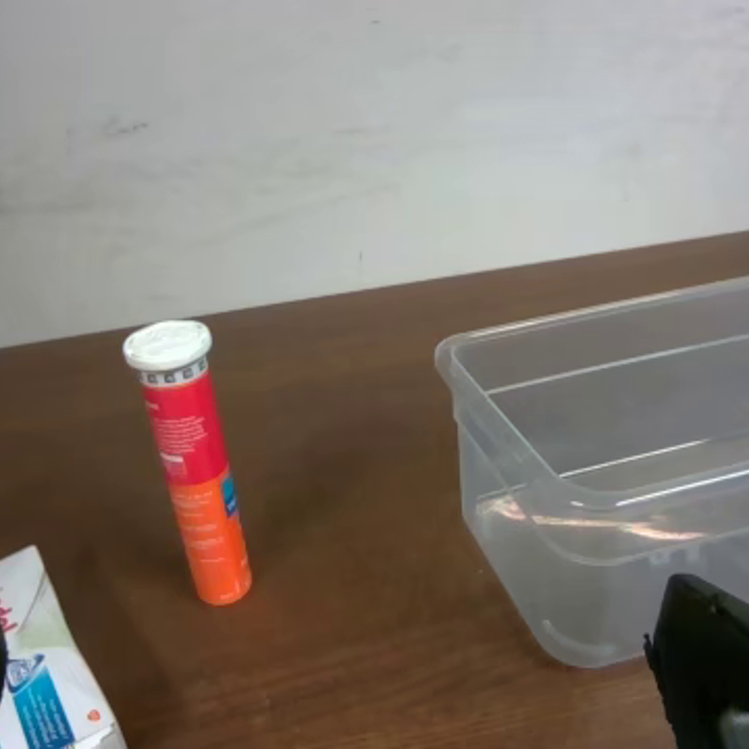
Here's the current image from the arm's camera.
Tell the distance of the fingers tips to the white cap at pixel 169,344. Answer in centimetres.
It's 18.8 cm.
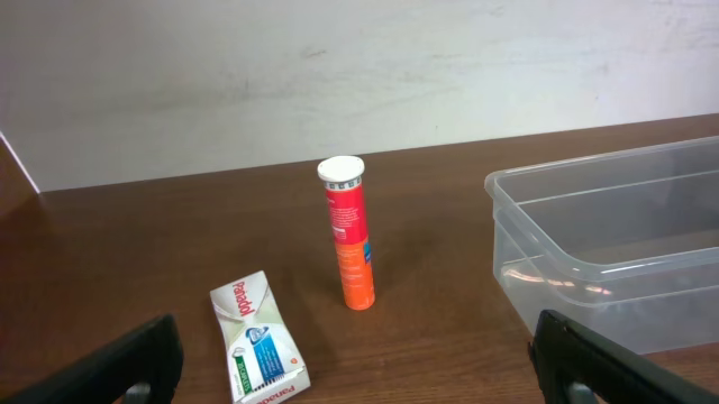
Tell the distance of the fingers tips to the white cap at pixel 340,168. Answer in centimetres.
It's 18.2 cm.
